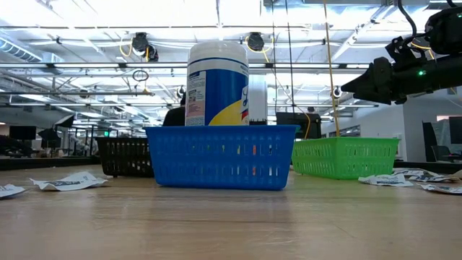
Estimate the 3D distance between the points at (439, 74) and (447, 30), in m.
0.075
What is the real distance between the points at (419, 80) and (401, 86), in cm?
2.9
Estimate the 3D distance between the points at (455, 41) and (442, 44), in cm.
2.0
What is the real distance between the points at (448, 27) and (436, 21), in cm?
2.5
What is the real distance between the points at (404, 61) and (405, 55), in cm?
1.1
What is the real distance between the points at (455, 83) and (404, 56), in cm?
9.2
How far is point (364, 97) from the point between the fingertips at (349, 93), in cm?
4.4
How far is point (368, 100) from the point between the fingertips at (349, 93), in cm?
5.1
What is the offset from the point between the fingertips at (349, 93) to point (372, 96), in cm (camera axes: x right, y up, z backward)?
5.6, -0.6, -0.2
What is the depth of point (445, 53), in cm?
43.3
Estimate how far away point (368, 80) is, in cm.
47.1
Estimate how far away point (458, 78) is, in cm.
40.4
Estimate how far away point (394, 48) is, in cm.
45.2
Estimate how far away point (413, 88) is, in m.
0.447
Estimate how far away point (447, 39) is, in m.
0.410
